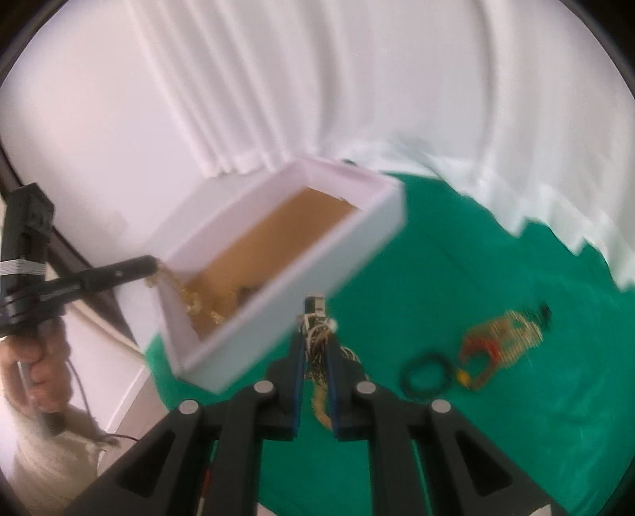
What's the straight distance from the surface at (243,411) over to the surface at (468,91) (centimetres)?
Roughly 56.6 centimetres
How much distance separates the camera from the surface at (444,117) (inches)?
Roughly 14.9 inches
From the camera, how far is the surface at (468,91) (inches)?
Roughly 11.8 inches
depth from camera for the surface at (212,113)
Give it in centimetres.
Roughly 68.7 centimetres
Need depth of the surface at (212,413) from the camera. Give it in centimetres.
Roughly 6.3 centimetres
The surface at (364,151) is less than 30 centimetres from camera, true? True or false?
False
